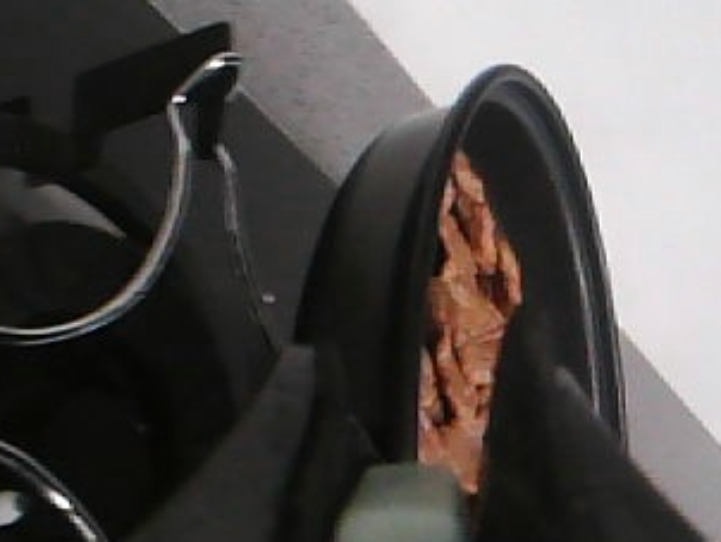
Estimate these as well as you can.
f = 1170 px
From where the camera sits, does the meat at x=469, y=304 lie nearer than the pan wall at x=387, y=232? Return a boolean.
false
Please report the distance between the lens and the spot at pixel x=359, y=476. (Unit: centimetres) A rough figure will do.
about 11 cm
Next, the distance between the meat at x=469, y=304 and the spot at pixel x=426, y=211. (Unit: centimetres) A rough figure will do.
about 6 cm
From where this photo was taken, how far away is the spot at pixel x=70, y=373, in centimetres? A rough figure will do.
about 28 cm
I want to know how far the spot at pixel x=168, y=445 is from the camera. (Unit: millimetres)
about 303 mm
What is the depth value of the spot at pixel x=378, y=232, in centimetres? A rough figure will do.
about 18 cm
